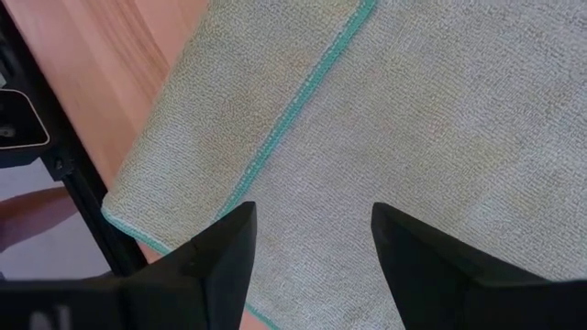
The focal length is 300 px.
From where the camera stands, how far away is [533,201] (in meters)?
0.154

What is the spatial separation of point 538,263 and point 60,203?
32.1 cm

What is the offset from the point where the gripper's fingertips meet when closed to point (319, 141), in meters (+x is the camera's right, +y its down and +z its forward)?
(0.006, -0.032, 0.067)

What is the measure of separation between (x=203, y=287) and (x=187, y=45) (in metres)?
0.171

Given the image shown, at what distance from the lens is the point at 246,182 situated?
191 mm

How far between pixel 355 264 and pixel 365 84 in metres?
0.107

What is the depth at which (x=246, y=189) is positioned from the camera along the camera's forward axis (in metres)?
0.192

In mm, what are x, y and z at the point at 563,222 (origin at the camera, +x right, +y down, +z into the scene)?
(140, 30, 152)

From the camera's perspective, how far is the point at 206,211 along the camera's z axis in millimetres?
201

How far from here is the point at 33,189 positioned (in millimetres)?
231

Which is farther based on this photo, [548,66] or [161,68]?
[161,68]

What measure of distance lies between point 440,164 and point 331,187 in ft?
0.201

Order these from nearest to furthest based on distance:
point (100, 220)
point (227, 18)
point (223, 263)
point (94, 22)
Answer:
point (223, 263) → point (227, 18) → point (94, 22) → point (100, 220)

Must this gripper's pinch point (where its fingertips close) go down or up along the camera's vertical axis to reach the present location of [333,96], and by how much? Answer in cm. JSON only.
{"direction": "up", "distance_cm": 5.7}

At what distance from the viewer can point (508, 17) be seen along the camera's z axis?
14.5 centimetres

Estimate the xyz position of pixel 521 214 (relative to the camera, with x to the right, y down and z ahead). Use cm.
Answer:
(12.2, 2.6, 15.6)

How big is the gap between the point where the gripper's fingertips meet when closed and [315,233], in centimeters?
8.0

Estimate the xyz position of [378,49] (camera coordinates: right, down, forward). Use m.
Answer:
(0.047, -0.062, 0.161)

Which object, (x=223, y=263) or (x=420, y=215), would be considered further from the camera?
(x=420, y=215)

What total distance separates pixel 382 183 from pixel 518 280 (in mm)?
115

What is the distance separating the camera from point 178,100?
19.4cm

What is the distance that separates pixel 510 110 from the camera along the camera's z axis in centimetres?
15.1

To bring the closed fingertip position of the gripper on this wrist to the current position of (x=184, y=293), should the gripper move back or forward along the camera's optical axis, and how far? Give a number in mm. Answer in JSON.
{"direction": "back", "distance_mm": 62}

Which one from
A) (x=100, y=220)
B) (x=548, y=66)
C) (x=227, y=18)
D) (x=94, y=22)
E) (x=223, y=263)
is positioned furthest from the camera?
(x=100, y=220)

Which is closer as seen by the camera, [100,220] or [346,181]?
[346,181]

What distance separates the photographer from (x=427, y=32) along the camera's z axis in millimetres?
154

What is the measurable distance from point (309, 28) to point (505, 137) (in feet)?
0.393
